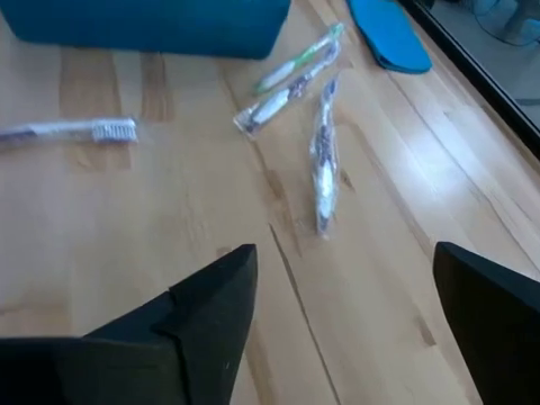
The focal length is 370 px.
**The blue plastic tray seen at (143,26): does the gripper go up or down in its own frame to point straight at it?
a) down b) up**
b) up

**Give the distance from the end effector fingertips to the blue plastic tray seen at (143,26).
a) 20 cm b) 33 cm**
b) 33 cm

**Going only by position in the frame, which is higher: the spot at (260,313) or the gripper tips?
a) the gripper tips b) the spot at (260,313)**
a) the gripper tips

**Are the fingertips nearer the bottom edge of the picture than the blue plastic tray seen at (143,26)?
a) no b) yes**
b) yes

